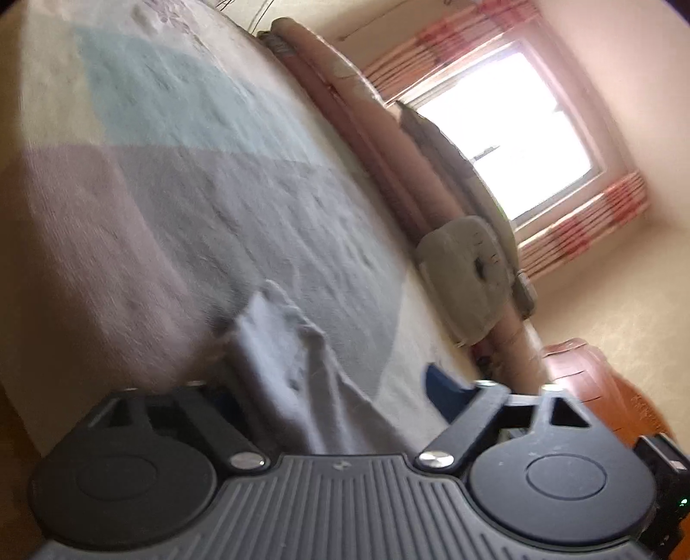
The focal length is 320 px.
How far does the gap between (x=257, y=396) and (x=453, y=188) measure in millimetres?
990

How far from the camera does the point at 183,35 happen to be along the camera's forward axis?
0.291 m

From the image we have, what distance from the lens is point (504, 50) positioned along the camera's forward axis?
1.993 meters

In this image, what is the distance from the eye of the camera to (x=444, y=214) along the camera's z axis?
0.900 meters

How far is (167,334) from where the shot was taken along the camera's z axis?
0.120m

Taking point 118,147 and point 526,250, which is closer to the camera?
point 118,147

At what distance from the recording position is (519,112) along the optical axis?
2.212 m

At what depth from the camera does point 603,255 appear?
222.0cm

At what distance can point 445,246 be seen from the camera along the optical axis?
736 millimetres

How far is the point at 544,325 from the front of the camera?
220.7 cm

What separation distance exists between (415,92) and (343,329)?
2713 mm

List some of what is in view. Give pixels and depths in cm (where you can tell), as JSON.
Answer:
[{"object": "grey cushion", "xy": [465, 276], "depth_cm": 74.9}, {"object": "garment", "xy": [293, 361]}]

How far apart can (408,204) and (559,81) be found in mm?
2552

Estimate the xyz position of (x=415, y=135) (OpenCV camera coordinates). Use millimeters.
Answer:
(246, -507, 949)

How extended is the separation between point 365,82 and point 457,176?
43.5 centimetres

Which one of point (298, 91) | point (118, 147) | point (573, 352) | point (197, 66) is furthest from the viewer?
point (573, 352)

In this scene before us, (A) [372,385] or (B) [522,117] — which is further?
(B) [522,117]

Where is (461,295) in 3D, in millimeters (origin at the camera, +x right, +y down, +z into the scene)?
(285, 14, 725)
